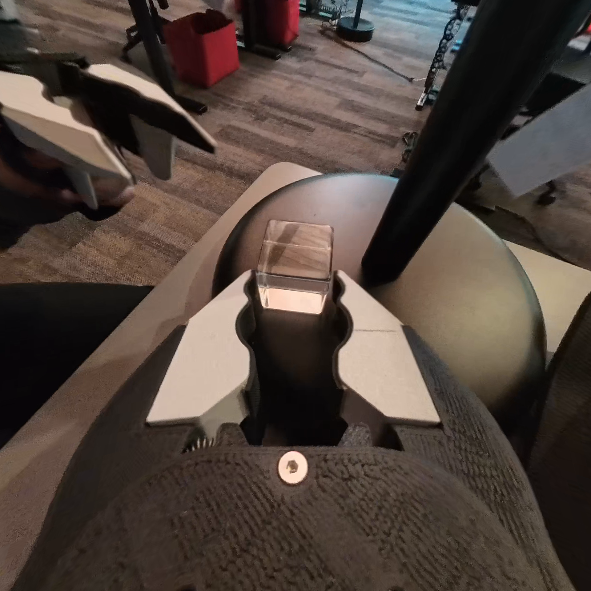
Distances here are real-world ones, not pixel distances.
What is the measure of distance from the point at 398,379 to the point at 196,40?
91.11 inches

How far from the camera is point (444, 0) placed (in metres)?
3.349

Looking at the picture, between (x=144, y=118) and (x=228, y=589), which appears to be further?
(x=144, y=118)

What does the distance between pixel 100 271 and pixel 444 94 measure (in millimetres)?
1236

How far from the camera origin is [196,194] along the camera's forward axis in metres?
1.244

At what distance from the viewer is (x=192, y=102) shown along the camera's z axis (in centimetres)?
161.1

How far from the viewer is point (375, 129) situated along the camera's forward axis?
64.87 inches

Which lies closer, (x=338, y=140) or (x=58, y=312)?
(x=58, y=312)

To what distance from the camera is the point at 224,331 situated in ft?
0.299

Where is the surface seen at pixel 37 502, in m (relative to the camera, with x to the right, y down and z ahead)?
(-0.137, 0.110, 0.131)

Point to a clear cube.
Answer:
(295, 259)

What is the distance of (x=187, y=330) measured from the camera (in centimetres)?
9.1

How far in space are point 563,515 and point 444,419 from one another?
148 mm

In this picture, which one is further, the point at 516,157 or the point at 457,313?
the point at 516,157

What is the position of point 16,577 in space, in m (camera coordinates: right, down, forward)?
(-0.132, 0.134, 0.117)

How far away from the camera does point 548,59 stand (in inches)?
2.89

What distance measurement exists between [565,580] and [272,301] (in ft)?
0.417

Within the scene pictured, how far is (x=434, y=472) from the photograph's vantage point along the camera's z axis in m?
0.050
